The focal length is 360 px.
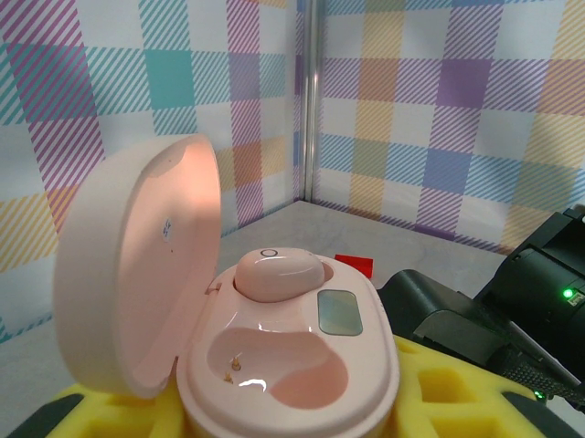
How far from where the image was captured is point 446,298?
0.543 feet

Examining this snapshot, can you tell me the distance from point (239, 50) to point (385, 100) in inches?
13.07

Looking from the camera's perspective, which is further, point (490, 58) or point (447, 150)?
point (447, 150)

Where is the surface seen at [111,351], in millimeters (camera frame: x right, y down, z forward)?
(-22, 17, 45)

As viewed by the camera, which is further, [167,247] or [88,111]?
[88,111]

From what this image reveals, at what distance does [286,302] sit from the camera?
7.6 cm

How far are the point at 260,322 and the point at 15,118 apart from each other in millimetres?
495

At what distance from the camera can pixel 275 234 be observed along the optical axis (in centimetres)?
73.7

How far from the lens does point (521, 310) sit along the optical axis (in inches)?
7.87

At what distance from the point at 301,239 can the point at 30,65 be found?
0.499 m

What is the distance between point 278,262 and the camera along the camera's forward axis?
8.0 centimetres

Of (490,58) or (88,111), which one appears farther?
(490,58)

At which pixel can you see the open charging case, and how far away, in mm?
(379, 383), 56 mm

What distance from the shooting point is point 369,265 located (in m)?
0.585

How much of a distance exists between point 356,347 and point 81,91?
0.536 m

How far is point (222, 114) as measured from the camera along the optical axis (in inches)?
26.97

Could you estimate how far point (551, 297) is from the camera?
185 millimetres

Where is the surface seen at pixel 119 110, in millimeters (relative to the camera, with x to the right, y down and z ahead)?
(-245, -160, 521)
